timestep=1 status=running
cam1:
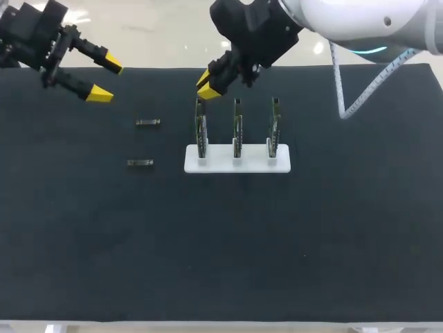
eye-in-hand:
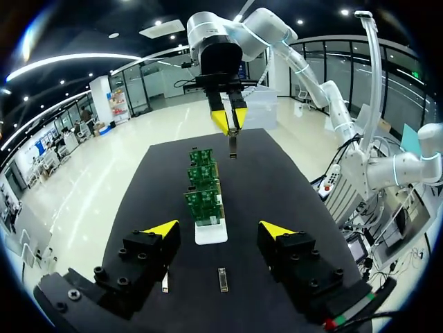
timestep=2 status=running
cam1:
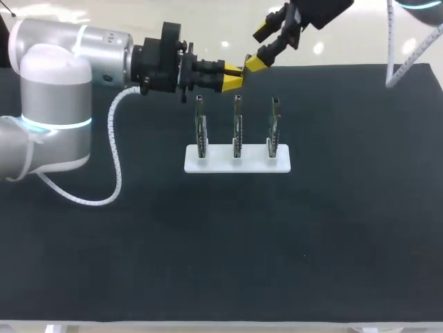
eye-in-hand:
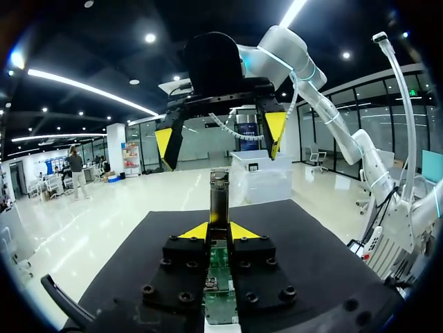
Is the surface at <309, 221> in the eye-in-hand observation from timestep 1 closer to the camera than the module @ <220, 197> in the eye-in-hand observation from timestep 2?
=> No.
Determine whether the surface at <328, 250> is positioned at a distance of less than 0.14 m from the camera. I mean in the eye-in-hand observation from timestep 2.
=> No.
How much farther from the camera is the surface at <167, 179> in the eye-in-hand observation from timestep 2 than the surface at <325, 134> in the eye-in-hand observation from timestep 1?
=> 2.05 m.
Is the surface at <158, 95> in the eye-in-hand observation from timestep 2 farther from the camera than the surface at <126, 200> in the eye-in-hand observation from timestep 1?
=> Yes.
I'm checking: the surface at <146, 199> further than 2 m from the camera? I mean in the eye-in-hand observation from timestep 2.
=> Yes.
